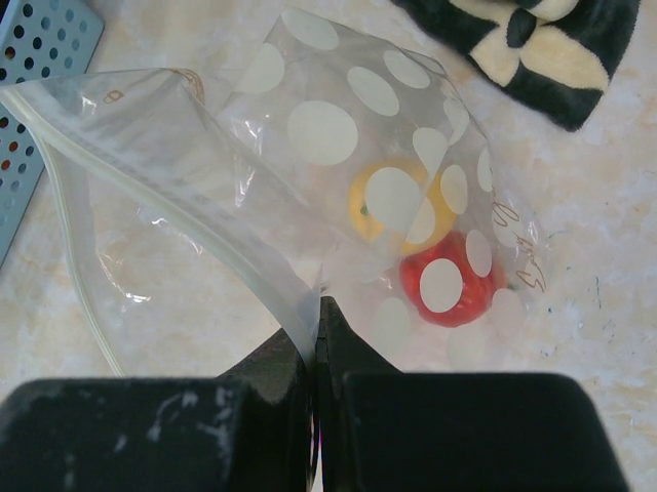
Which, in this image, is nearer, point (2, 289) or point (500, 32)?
point (500, 32)

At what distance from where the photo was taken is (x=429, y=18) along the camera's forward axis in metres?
0.30

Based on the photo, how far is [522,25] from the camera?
29.0cm

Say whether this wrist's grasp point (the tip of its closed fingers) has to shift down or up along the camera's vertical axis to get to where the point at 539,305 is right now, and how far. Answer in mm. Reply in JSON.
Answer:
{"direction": "down", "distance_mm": 24}

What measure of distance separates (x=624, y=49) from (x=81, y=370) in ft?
1.62

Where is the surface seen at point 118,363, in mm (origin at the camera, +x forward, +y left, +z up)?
(328, 172, -94)

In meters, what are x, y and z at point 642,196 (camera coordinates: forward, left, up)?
(0.303, -0.239, 0.041)

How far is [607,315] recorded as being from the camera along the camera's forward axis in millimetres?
306

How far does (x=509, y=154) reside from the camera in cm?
30.8

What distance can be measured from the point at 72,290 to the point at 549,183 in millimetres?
393

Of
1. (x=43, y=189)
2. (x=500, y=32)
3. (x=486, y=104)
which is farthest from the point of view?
(x=43, y=189)

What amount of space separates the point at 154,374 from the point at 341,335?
0.917 feet

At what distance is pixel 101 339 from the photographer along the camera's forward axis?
0.33 metres

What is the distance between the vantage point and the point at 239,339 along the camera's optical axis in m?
0.32

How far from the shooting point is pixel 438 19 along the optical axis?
297 millimetres

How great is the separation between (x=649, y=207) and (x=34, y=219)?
0.49 m

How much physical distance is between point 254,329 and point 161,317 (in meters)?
0.08

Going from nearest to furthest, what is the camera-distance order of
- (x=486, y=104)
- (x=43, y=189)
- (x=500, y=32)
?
(x=500, y=32)
(x=486, y=104)
(x=43, y=189)

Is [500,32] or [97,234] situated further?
[97,234]

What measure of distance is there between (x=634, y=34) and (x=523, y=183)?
13.9cm

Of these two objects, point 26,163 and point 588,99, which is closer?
point 588,99

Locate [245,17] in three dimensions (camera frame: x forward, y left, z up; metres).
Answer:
(0.319, 0.066, 0.185)

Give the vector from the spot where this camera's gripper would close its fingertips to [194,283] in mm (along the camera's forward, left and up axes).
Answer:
(176, 105, -7)

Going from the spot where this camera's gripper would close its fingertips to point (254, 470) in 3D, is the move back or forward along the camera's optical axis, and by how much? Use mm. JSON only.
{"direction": "back", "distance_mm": 114}

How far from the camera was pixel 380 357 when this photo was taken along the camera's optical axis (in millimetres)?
90

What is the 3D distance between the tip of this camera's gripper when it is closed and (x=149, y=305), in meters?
0.23

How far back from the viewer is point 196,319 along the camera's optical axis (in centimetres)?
32.5
